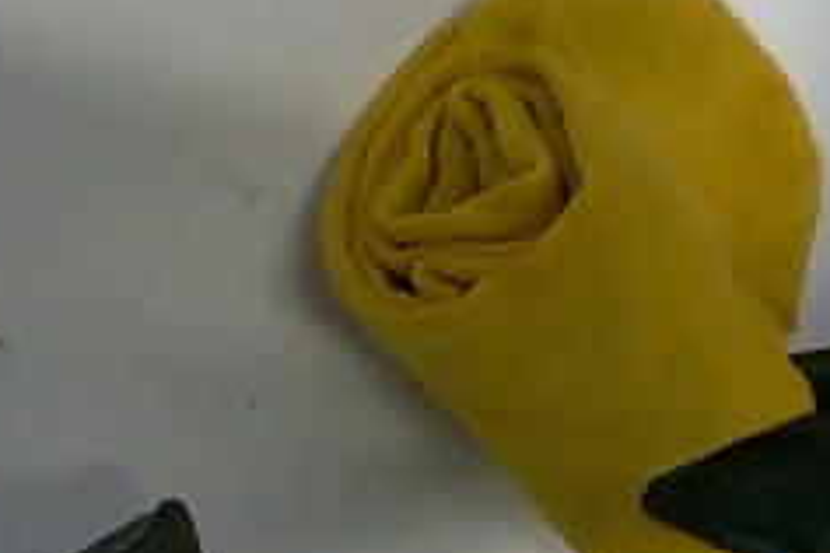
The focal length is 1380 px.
- Would a 10 centimeters slot accommodate the mustard-yellow sock seen at column 583, row 243 widthwise? Yes or no?
- yes
- Distance of the mustard-yellow sock seen at column 583, row 243 from the lens? In centimetres, please.
- approx. 16.3 centimeters
